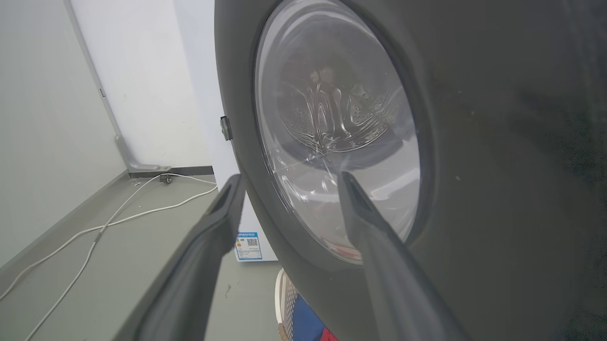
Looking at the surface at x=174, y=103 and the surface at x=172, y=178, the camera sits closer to the surface at x=174, y=103.
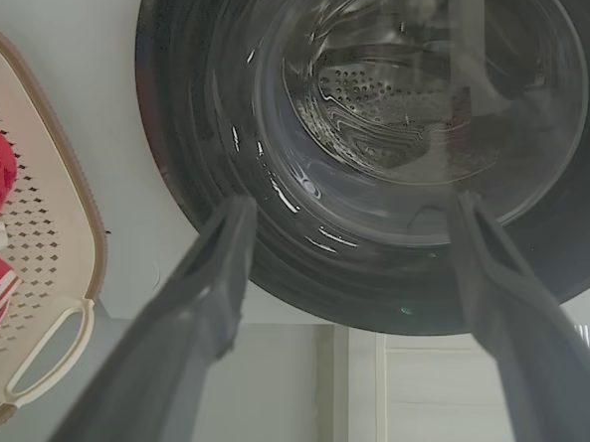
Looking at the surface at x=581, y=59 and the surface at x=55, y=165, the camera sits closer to the surface at x=581, y=59.
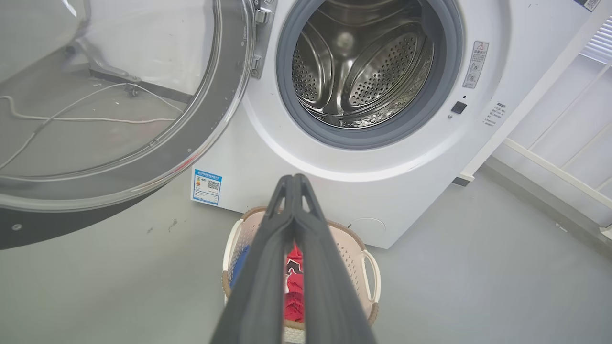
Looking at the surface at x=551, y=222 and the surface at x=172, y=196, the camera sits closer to the surface at x=172, y=196.
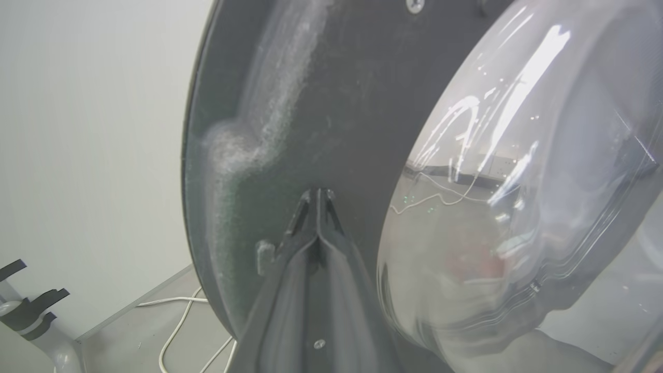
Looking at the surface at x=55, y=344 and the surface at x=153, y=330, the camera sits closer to the surface at x=55, y=344.
